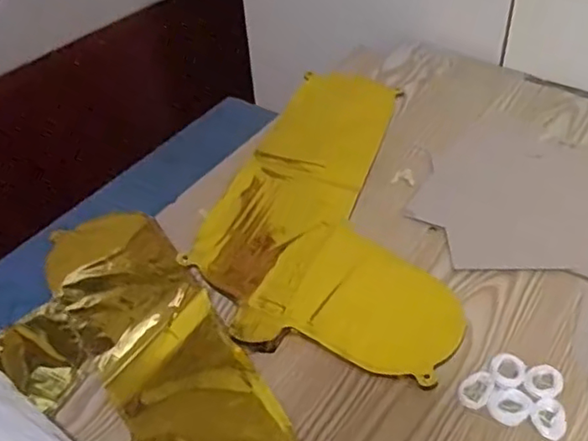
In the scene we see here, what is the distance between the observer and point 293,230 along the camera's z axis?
578mm

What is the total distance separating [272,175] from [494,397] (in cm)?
30.6

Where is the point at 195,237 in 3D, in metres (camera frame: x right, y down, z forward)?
(-0.092, 0.016, 0.573)

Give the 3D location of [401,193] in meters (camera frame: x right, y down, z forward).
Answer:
(0.107, -0.027, 0.615)

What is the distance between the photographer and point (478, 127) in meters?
0.68

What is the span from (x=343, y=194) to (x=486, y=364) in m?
0.23

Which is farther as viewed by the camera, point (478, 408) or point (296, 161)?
point (296, 161)

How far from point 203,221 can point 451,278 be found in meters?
0.23

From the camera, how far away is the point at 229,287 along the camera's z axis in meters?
0.53

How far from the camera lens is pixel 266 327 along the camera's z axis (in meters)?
0.49

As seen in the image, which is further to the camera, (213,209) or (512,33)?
(512,33)

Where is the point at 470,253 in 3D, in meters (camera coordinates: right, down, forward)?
(0.157, 0.030, 0.551)

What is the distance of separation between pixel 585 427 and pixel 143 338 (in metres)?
0.33

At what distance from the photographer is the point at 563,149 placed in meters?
0.65

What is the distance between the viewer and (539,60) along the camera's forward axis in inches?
29.50

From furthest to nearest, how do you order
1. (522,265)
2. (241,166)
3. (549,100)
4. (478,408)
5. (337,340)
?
(549,100) → (241,166) → (522,265) → (337,340) → (478,408)

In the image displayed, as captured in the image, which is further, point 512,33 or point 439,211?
point 512,33

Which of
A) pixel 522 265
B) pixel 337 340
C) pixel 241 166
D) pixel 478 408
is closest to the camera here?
pixel 478 408

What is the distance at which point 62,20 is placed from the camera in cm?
108.8

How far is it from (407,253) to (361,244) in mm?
42

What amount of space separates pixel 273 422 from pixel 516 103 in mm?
479

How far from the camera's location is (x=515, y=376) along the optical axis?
1.468 ft

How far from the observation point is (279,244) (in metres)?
0.56
